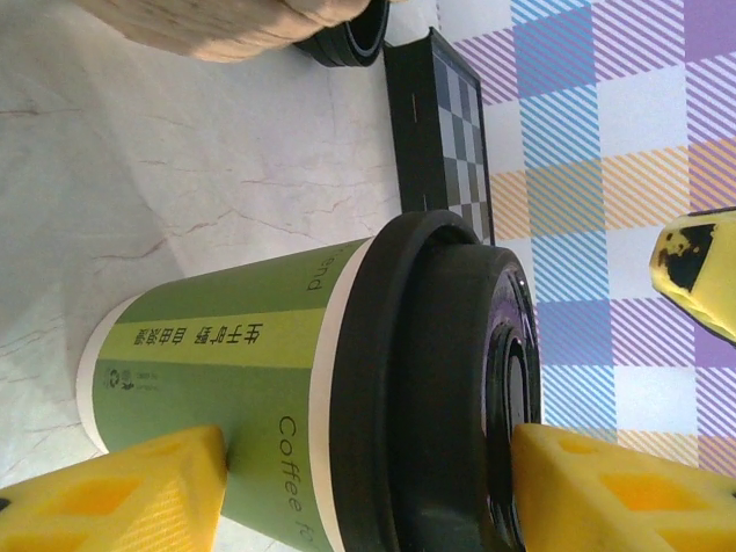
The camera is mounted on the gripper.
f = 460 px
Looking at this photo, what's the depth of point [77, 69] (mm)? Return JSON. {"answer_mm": 140}
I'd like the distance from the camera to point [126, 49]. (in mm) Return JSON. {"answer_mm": 156}
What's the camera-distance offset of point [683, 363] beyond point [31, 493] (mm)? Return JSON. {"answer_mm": 490}
